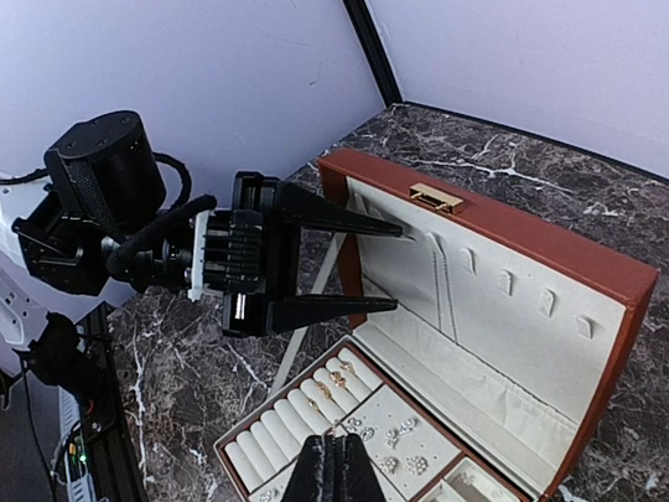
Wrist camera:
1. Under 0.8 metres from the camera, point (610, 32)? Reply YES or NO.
YES
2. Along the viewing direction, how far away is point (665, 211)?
Point (665, 211) sits about 39.0 centimetres away.
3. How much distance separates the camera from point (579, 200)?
Looks like 46.0 centimetres.
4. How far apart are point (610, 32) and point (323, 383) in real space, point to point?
They're about 50.6 centimetres apart.
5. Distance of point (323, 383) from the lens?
Its depth is about 35.9 centimetres.
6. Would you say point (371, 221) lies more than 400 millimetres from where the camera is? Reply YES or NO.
NO
